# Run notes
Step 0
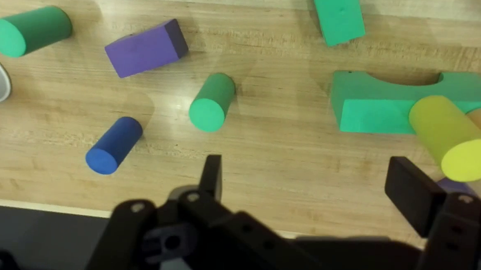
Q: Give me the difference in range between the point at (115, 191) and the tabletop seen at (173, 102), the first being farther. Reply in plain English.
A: Around 0.109 m deeper.
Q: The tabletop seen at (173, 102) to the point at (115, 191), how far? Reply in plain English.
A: Looks like 0.211 m.
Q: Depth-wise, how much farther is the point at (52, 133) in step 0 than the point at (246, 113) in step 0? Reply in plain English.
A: 0.065 m farther.
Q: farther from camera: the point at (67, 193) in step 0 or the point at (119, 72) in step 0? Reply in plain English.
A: I think the point at (67, 193) in step 0.
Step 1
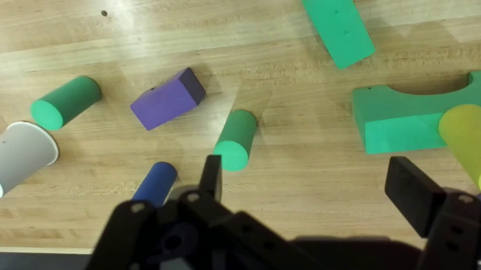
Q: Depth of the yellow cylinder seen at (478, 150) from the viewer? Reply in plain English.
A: About 0.205 m.
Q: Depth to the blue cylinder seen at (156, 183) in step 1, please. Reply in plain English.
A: Around 0.407 m.
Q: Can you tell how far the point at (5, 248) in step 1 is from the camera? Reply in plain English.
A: Maybe 0.647 m.
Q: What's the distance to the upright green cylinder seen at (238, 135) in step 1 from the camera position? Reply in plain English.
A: Approximately 0.325 m.
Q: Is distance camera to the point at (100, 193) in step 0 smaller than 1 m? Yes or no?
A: Yes.
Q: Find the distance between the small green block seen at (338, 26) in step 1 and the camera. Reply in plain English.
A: 0.271 m or so.
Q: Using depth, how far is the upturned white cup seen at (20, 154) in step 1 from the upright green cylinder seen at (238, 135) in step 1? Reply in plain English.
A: It comes to 0.307 m.
